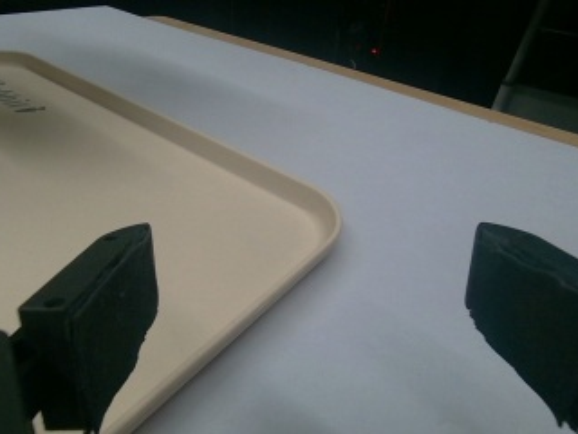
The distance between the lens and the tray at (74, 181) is 21.6 cm.
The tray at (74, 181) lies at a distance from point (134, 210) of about 4.6 cm.
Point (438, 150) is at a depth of 29.6 cm.
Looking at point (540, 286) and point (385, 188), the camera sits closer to point (540, 286).
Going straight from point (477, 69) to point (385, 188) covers 142.1 cm.
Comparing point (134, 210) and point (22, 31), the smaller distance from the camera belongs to point (134, 210).
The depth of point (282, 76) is 40.1 cm.
